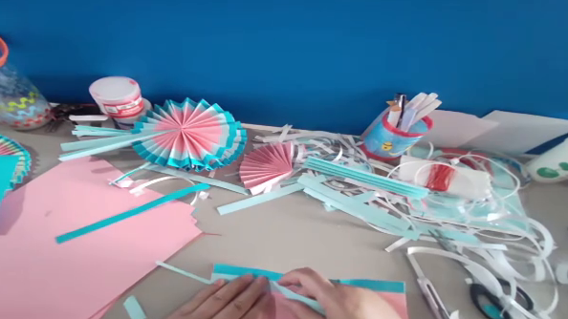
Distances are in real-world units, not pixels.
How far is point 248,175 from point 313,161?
0.337 ft

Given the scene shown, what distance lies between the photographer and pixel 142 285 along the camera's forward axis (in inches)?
12.23

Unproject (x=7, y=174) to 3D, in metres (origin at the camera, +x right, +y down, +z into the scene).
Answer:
(-0.369, 0.026, 0.341)

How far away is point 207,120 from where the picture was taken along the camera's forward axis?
40.7 centimetres

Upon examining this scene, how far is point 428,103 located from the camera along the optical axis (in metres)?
0.430

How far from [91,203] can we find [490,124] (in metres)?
0.559

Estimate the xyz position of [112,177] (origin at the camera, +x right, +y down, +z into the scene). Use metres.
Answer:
(-0.242, 0.034, 0.386)

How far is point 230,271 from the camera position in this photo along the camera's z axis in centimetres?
34.5

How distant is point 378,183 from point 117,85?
1.325 ft

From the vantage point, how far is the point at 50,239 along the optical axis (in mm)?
314

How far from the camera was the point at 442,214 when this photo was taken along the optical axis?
1.494 feet

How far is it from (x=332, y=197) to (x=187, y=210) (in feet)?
0.669

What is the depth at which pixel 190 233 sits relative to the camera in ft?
1.182

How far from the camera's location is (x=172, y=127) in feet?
1.293

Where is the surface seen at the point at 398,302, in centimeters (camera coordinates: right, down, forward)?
(11.5, 19.7, 32.6)

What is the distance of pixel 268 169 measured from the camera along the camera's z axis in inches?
17.24
